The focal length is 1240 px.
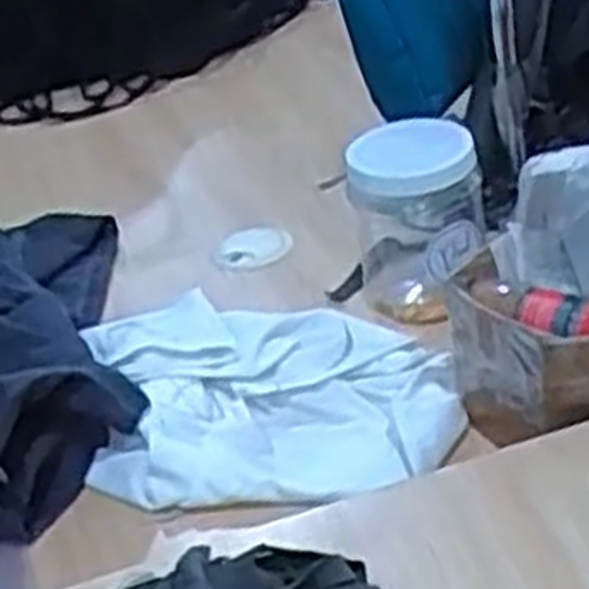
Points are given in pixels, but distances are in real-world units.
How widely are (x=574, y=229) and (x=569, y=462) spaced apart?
0.504 ft

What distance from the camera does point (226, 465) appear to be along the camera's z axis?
0.797 meters

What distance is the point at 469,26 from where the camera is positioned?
0.984 metres

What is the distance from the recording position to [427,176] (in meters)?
0.874

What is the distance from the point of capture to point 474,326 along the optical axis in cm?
75.8

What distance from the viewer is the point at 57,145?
1.354 meters

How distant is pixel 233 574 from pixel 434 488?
0.519 ft

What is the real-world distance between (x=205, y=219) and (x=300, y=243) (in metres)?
0.209

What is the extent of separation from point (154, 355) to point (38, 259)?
0.777 feet

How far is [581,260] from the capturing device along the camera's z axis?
78.4 centimetres

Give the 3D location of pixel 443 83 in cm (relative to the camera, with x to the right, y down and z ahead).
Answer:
(12.1, -17.0, 101.2)

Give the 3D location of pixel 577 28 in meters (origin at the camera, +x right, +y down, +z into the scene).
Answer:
(0.228, -0.214, 0.999)

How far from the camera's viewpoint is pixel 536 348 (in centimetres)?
72.4

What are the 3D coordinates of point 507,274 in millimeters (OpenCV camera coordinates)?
(140, -13, 814)

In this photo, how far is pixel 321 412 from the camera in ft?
2.731

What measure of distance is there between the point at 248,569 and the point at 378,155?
400 mm

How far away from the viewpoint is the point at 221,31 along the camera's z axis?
141.7cm

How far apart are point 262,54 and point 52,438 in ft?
2.237
